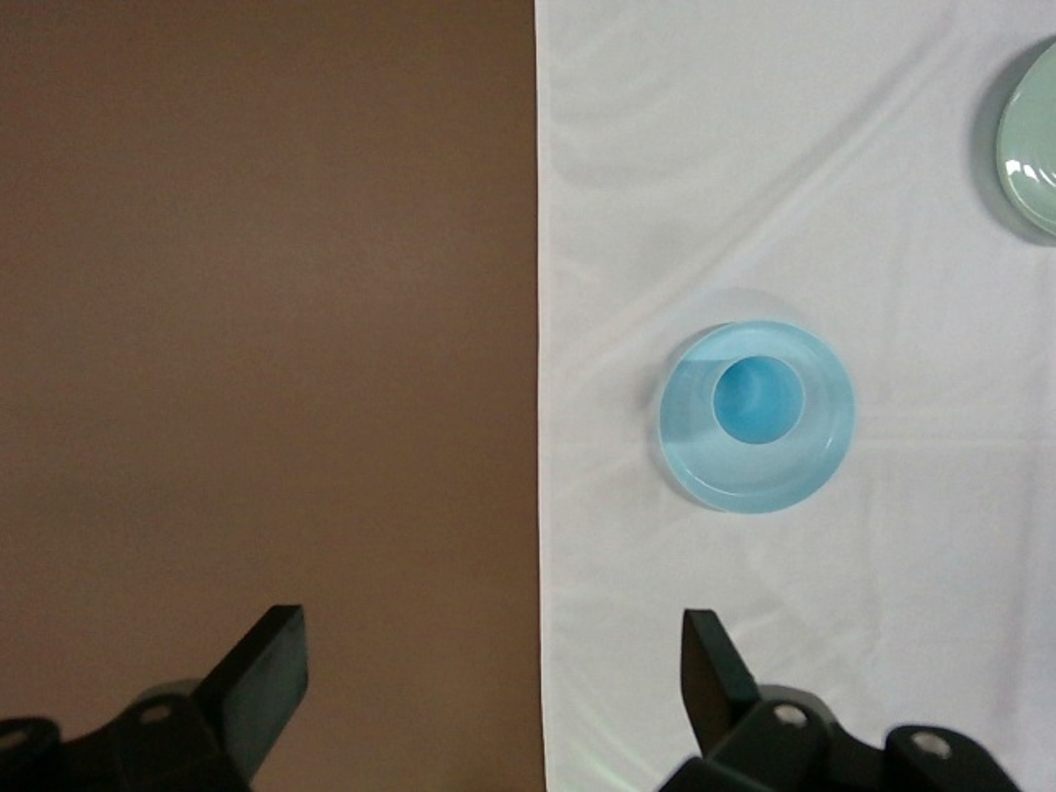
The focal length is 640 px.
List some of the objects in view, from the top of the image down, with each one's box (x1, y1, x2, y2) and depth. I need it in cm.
blue saucer: [658, 320, 855, 513], 58.9 cm
blue plastic cup: [710, 356, 805, 444], 59.0 cm

